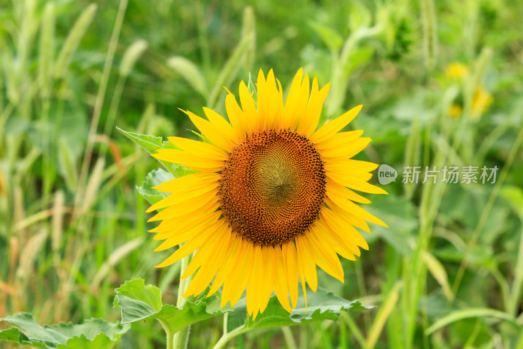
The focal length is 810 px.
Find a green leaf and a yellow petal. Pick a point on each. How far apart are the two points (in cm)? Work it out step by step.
Green leaf: at (299, 315), depth ≈ 65.7 cm
Yellow petal: at (208, 264), depth ≈ 61.4 cm
Offset across the image ≈ 8.5 cm
Depth offset = 65.7 − 61.4 = 4.3 cm
Distance = √(offset across the image² + depth offset²) = √(8.5² + 4.3²) = 9.5 cm
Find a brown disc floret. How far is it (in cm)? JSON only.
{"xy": [272, 187], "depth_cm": 62.3}
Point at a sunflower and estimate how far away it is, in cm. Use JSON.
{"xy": [265, 195], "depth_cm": 62.3}
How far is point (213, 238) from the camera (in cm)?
62.0
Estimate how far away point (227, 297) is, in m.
0.606
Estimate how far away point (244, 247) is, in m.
0.629
